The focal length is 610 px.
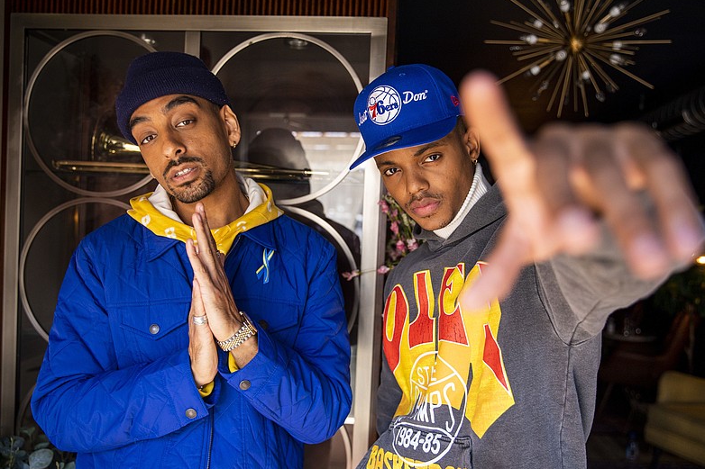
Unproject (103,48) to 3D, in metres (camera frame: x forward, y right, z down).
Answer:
(2.47, -1.00, -0.75)

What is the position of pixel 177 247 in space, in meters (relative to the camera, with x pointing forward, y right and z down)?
(1.68, -0.48, 0.03)

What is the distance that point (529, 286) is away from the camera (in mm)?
1295

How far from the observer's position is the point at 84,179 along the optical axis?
249cm

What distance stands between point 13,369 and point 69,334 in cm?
112

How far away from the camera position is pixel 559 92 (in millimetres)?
6533

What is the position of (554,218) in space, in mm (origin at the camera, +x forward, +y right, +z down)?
(529, 174, -14)

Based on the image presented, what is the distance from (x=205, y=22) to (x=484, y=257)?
1.60 metres

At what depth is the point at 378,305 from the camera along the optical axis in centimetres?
239

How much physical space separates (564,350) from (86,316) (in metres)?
1.19

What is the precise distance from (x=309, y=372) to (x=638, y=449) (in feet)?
16.3

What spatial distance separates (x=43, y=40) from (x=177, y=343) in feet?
5.19

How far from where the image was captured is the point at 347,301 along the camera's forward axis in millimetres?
2435

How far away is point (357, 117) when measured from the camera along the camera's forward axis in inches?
65.7

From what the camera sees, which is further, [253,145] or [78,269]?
[253,145]

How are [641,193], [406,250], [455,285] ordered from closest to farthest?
[641,193]
[455,285]
[406,250]

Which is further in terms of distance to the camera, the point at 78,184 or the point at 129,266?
the point at 78,184

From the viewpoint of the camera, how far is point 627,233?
1.65ft

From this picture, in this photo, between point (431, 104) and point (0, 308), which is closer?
point (431, 104)

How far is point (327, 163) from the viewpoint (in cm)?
242

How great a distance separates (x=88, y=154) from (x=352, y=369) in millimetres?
1374

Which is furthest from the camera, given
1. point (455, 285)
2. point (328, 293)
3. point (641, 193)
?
point (328, 293)

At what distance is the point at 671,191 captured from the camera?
0.51 meters
